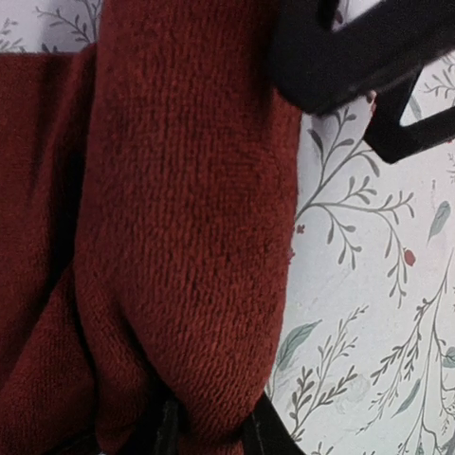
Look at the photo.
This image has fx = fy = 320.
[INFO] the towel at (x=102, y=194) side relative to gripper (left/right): left
